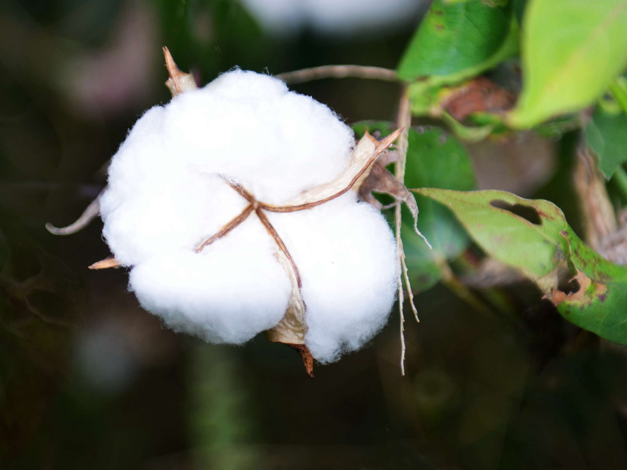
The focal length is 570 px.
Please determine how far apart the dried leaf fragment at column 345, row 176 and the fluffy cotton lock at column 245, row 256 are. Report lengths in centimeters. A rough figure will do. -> 3
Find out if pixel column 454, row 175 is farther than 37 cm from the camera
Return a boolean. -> False
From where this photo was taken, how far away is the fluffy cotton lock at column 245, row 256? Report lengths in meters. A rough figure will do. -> 0.12
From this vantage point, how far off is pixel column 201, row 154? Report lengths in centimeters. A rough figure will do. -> 12
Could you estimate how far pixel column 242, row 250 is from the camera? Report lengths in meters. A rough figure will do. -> 0.12
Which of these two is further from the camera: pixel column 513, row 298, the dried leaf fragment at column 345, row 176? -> pixel column 513, row 298
